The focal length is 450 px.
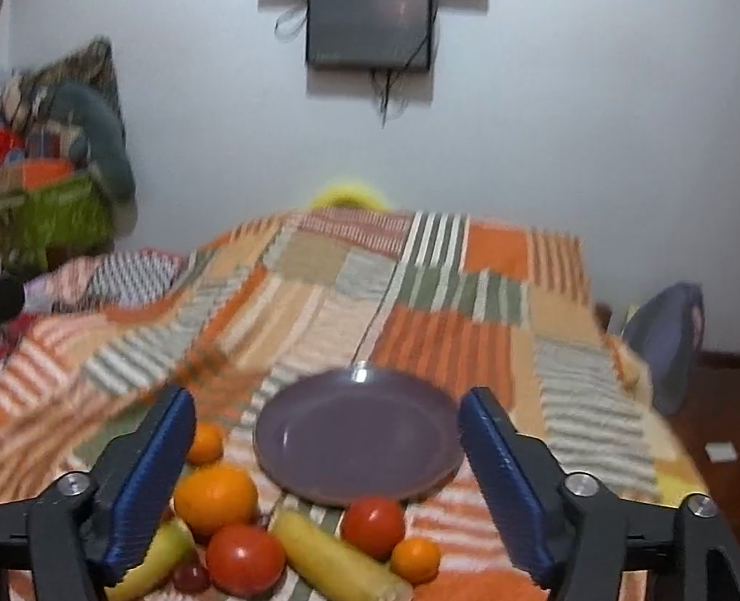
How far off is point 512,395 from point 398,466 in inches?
6.59

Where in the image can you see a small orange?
[203,443]

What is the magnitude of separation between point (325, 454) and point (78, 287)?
91.1cm

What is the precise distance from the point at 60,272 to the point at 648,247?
1.91 m

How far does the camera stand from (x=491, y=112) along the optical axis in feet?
4.33

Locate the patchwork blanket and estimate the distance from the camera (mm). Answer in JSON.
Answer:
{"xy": [440, 311], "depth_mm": 612}

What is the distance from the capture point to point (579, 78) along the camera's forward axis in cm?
122.3

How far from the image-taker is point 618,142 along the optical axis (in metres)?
1.29

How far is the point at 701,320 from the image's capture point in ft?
4.05

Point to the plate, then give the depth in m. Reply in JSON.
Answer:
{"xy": [360, 434], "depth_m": 0.410}

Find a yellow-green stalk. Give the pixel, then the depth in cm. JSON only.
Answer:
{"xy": [341, 569], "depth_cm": 24.4}

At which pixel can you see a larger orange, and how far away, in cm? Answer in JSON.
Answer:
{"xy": [216, 500], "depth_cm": 27.5}

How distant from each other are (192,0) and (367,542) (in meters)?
1.69

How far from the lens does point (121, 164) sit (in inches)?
57.35

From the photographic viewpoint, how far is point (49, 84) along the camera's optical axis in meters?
1.24

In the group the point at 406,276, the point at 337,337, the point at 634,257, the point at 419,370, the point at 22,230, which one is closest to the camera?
the point at 419,370

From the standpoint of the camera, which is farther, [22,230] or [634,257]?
[634,257]

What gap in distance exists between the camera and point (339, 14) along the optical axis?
1176 millimetres

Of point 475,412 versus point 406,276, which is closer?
point 475,412

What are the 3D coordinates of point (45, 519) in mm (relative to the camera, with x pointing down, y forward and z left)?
(42, 61, 59)

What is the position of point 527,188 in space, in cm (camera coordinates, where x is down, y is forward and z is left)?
(-36.4, 140.4, -53.0)

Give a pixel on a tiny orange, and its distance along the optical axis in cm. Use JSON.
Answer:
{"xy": [414, 559], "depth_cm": 25.7}

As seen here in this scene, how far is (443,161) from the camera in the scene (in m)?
1.41
